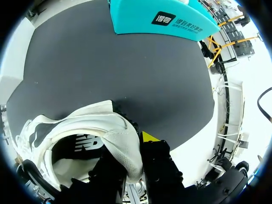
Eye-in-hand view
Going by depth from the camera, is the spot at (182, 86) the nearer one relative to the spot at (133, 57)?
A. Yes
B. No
B.

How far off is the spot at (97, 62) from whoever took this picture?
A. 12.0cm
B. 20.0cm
B.

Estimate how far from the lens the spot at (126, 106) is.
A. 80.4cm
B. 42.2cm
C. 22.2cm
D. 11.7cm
C.

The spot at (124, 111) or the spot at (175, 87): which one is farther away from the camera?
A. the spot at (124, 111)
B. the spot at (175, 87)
B.

